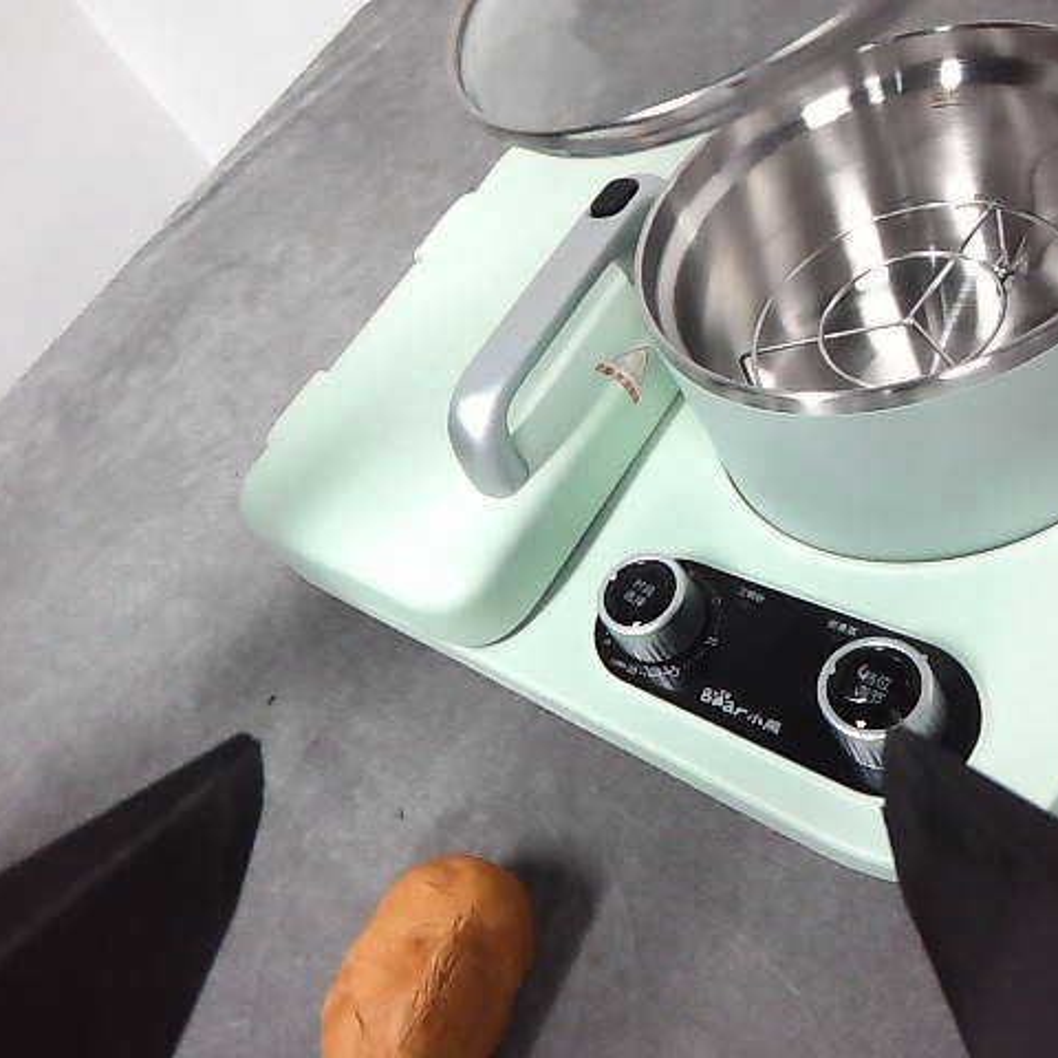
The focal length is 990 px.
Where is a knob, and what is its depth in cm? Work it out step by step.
Location: (653, 600)
Opposite edges: (616, 567), (689, 649)
Span in the image = √((689 - 616)² + (649 - 567)²) = 110 px
Actual span ≈ 3.8 cm
Depth = focal length × actual span / span in the image = 990 × 3.8 / 110 = 34.2 cm
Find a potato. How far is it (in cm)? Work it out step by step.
Location: (433, 970)
Opposite edges: (347, 956), (532, 956)
Span in the image = 532 - 347 = 185 px
Actual span ≈ 6.3 cm
Depth = focal length × actual span / span in the image = 990 × 6.3 / 185 = 33.7 cm
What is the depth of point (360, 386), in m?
0.45
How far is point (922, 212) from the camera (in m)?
0.34
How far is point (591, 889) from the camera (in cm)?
36.8
